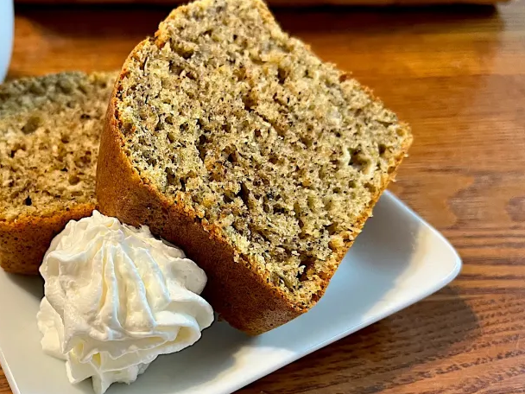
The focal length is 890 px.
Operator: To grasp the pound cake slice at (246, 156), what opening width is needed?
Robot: roughly 0.085 meters
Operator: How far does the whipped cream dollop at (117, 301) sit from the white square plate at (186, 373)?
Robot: roughly 0.032 meters
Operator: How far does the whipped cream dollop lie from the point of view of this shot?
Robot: roughly 0.261 meters
